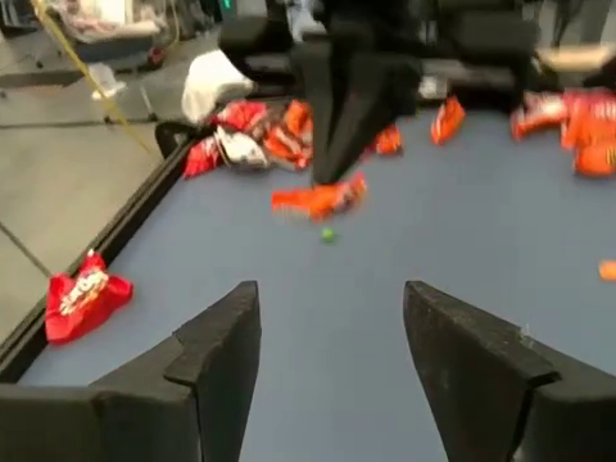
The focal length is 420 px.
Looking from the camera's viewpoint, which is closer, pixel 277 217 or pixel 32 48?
pixel 277 217

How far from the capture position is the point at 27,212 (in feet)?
7.477

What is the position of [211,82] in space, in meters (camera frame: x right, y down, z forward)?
(-0.373, -0.569, 1.588)

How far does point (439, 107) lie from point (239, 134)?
10.65 inches

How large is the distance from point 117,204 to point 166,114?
3.242 feet

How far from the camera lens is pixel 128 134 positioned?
2853 millimetres

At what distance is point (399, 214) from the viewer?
0.413m

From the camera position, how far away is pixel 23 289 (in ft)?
5.802

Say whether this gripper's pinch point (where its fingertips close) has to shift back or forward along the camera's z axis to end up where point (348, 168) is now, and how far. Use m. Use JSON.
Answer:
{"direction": "forward", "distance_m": 0.134}

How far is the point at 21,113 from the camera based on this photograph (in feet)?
11.797

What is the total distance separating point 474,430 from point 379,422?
20.9cm

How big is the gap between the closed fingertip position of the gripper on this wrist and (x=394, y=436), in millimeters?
186

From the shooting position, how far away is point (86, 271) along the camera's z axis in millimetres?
369

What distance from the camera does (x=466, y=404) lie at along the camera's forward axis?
0.075 metres

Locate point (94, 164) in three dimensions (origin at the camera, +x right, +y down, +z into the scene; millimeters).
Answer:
(-1358, -420, 2593)

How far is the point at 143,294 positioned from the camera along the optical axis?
15.17 inches

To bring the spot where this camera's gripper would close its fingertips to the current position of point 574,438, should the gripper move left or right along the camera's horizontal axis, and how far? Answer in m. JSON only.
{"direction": "right", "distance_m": 0.025}

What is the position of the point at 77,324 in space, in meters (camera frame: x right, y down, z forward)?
(-0.199, 0.080, 0.351)

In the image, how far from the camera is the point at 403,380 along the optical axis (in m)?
0.283

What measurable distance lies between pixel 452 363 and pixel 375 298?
0.862 ft

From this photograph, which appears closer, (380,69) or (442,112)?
(380,69)

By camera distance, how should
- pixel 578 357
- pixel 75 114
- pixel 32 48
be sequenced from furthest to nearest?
pixel 32 48 > pixel 75 114 > pixel 578 357

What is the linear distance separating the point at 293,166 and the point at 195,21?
14.371 ft

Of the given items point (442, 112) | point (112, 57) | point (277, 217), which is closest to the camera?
point (277, 217)

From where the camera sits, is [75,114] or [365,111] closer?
[365,111]

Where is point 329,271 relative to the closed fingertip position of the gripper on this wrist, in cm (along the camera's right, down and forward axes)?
(1.2, 1.6, 26.1)

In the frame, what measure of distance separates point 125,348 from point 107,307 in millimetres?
49
